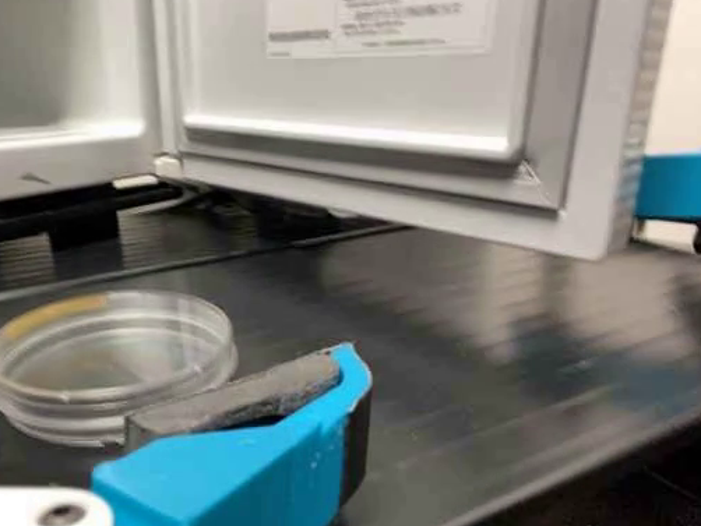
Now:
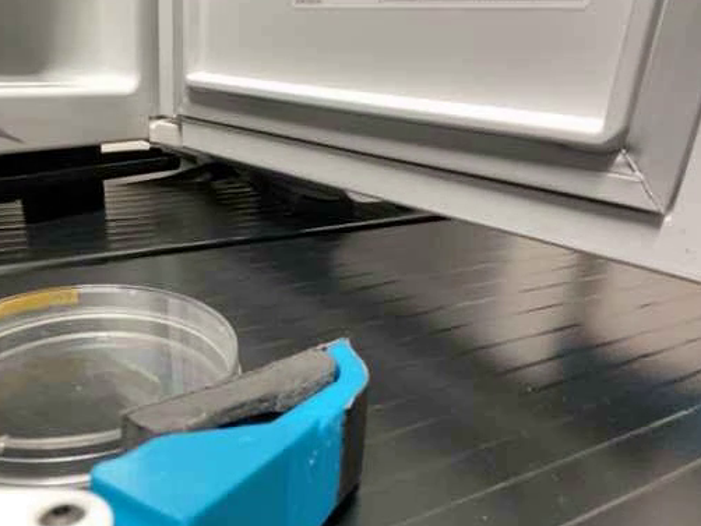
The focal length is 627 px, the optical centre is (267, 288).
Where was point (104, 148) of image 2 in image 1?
[118, 184]
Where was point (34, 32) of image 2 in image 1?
[50, 88]
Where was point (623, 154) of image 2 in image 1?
[524, 165]
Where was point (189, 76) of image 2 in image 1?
[186, 118]
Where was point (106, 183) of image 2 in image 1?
[120, 214]
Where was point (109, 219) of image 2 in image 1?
[124, 244]
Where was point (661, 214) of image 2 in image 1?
[557, 210]
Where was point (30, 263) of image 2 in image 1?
[60, 282]
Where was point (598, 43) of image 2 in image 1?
[498, 81]
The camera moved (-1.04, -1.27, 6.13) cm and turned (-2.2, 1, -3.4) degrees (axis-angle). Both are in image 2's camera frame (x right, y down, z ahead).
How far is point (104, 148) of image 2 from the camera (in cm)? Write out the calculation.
Same point in image 1: (118, 184)
Lens distortion: small
With the camera's turn undone = (118, 184) rotated by (2.2, -1, 3.4) degrees = (112, 149)
Parallax in x = 112 - 104 = 8 px, too small to triangulate
Estimated depth ≈ 43.8 cm
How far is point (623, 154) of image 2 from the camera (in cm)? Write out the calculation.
Same point in image 1: (524, 165)
Lens distortion: small
With the camera's turn undone = (524, 165) rotated by (2.2, -1, 3.4) degrees = (521, 156)
Parallax in x = 521 - 623 = -102 px
Pixels from centre = 521 - 267 = 254 px
Depth = (focal length * move right - pixels from centre * move ahead) / parallax = (627 * (-1.04) - 254 * 6.13) / (-102) = (-652.08 - 1557.02) / (-102) = -2209.1 / (-102) = 21.7 cm
